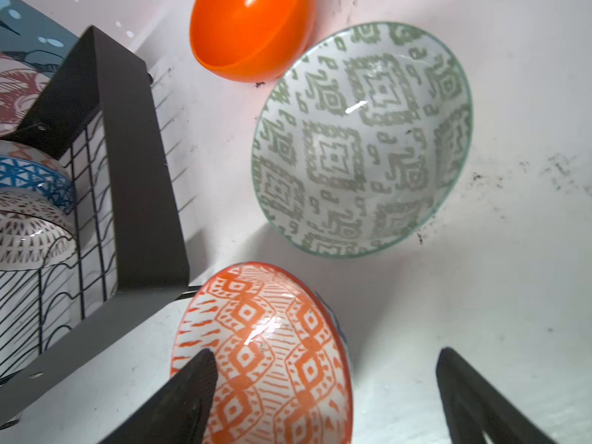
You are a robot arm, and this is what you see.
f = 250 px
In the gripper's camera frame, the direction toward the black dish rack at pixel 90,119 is up.
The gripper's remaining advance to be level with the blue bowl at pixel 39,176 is twenty-two centimetres.
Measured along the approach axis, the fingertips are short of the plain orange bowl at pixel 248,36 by twenty centimetres.
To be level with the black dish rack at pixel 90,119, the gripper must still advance twenty-nine centimetres.
